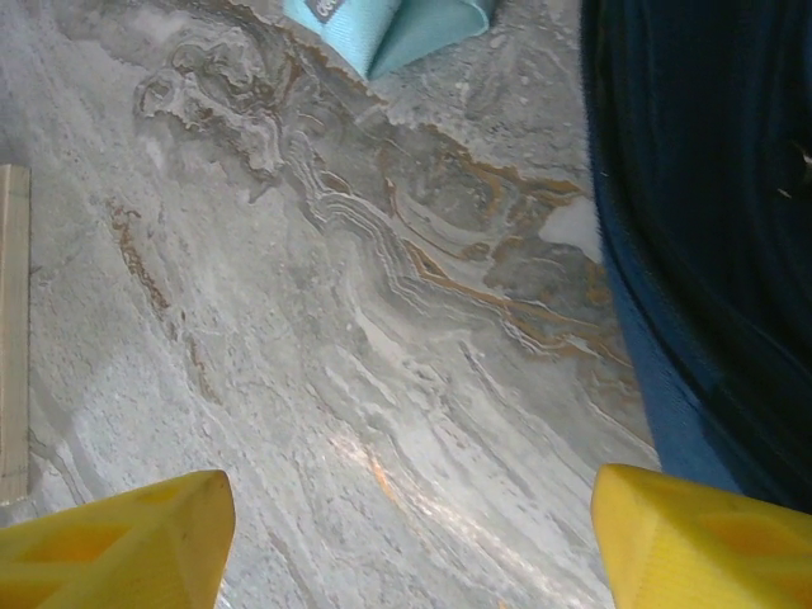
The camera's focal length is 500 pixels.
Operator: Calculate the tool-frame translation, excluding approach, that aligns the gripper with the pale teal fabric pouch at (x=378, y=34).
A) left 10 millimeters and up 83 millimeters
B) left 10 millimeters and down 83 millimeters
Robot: A
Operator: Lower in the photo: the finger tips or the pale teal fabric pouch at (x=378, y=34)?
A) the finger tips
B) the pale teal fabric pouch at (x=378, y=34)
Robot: A
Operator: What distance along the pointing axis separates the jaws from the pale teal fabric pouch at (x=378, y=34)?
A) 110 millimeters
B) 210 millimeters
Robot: A
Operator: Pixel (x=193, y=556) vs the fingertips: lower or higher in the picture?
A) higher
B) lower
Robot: B
